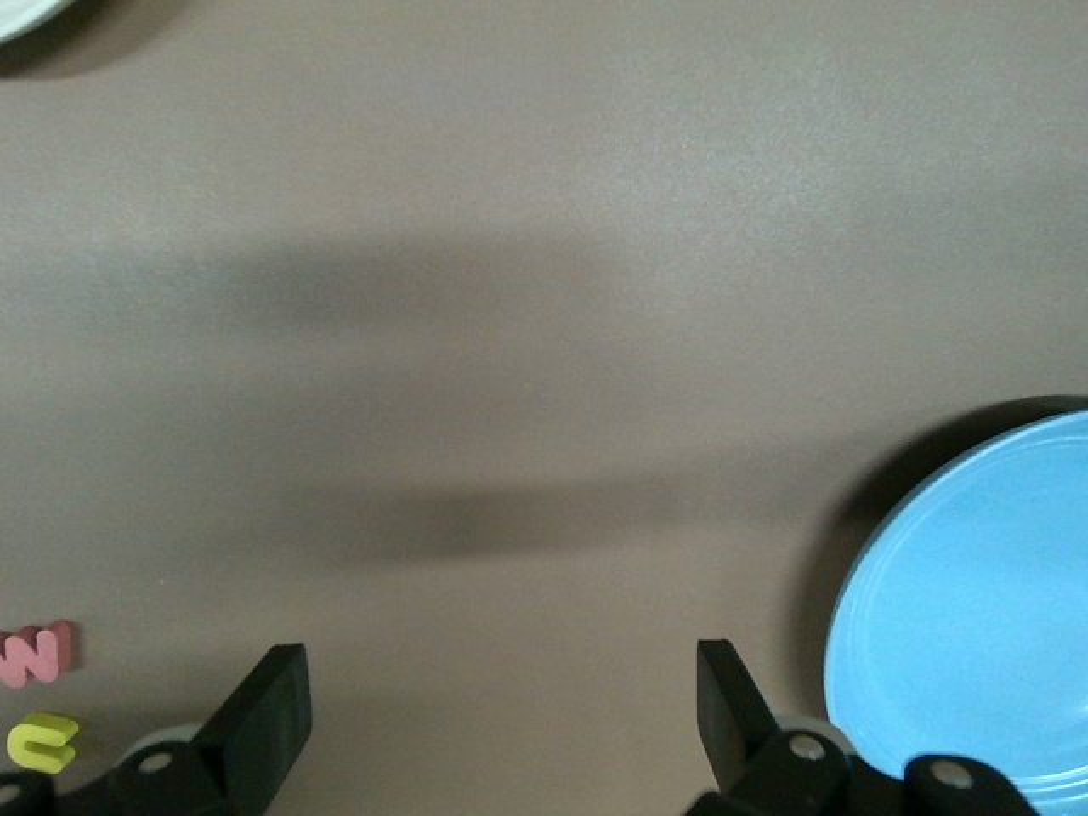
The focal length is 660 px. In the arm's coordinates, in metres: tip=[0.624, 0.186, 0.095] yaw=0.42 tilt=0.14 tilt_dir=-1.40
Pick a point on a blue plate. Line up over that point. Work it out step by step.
Blue plate: at (957, 645)
Where the gripper would land: (526, 500)
Error right in the picture ≈ 0.178 m
Error up in the picture ≈ -0.065 m
Picture right, in the arm's axes = (cos(yaw), sin(yaw)) = (cos(0.42), sin(0.42)) = (0.913, 0.408)
Picture up, in the arm's axes = (-sin(yaw), cos(yaw)) = (-0.408, 0.913)
Move = error right · picture right + error up · picture up = 0.178 · (0.913, 0.408) + (-0.065) · (-0.408, 0.913) = (0.189, 0.013) m
New position = tip + move = (0.624, 0.186) + (0.189, 0.013) = (0.813, 0.199) m
Distance to move = √(0.189² + 0.013²) = 0.189 m
Lined up to begin with (within 0.02 m)? 0.189 ≥ 0.02, so no
